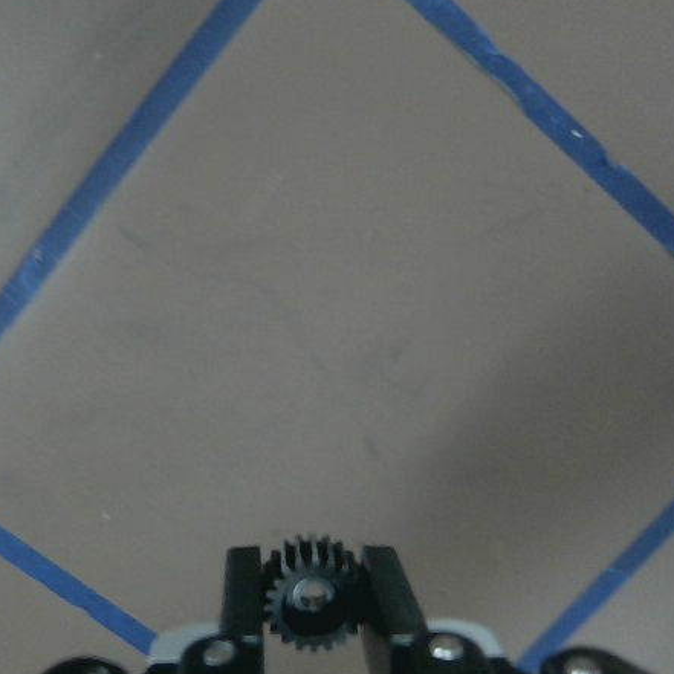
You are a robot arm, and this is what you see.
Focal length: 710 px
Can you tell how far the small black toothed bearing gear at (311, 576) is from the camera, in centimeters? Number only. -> 14.1
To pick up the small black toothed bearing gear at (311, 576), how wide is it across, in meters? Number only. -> 0.017
